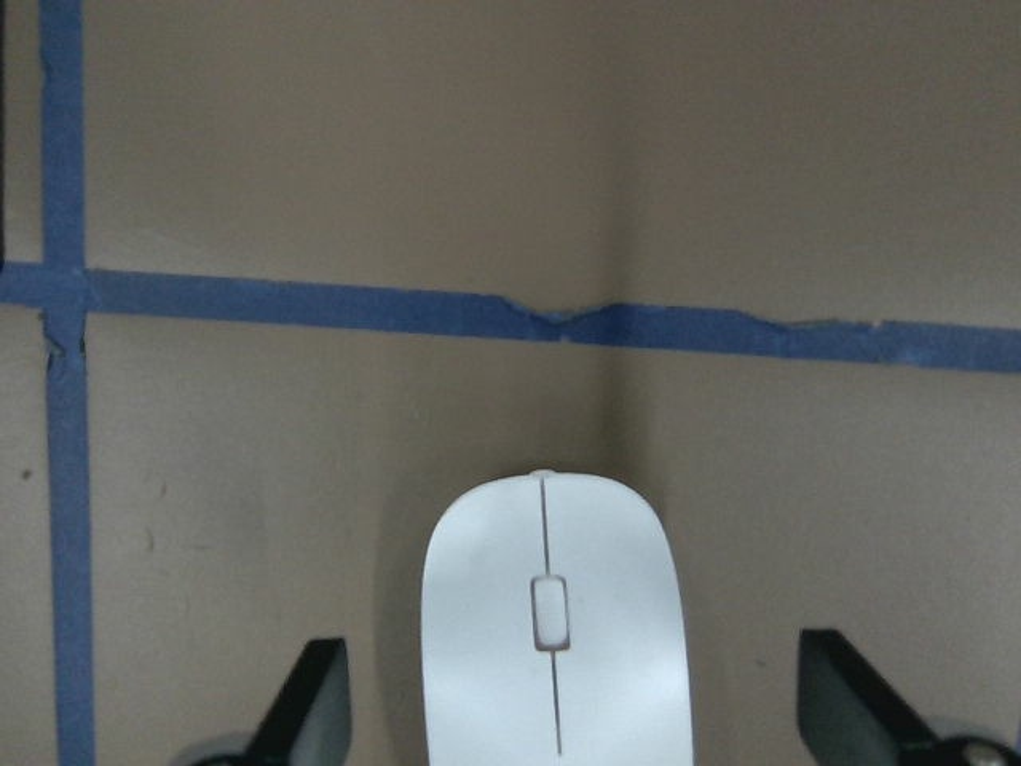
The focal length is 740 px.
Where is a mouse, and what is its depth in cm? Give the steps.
Location: (554, 653)
Endpoints: (421, 618), (681, 618)
Size in pixels = 681 - 421 = 260 px
True size: about 5.5 cm
Distance from the camera = focal length * true size / size in pixels = 740 * 5.5 / 260 = 15.7 cm
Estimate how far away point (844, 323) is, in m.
0.167
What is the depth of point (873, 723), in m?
0.113
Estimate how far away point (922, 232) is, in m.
0.163
